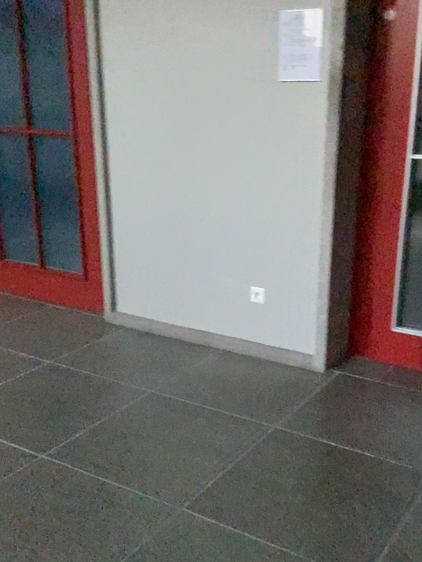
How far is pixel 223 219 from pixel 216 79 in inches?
27.7

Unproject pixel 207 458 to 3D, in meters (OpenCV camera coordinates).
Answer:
(-0.02, 0.69, 2.63)

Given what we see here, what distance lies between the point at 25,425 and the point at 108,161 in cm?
167

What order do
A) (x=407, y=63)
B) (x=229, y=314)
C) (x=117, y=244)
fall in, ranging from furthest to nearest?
(x=117, y=244) → (x=229, y=314) → (x=407, y=63)

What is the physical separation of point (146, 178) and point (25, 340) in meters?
1.15

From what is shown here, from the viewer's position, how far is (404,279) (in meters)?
3.38

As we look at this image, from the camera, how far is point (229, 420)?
293cm

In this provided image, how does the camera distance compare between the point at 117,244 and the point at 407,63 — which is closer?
the point at 407,63

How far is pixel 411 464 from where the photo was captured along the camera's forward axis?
256 centimetres

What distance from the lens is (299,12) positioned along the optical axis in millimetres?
3085

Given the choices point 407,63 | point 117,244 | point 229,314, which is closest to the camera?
point 407,63

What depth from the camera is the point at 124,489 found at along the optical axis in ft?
7.95

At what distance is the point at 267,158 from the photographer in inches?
132

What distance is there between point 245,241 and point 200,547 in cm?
179

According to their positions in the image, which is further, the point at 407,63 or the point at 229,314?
the point at 229,314

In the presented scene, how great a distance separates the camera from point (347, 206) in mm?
3415

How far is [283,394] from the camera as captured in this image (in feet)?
10.4

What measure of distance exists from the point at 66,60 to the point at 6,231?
1.29 meters

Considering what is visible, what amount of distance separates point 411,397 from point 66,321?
211 cm

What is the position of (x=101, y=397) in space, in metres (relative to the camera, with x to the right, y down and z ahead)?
(-0.51, 0.54, 3.14)

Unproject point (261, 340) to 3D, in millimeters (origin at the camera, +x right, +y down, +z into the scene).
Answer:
(271, 320, 3625)

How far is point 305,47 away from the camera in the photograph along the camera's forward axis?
3.10m
